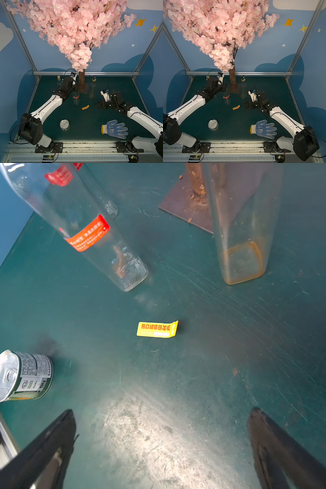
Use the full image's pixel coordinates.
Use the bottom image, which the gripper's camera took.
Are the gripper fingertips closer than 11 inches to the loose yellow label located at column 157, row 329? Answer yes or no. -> Yes.
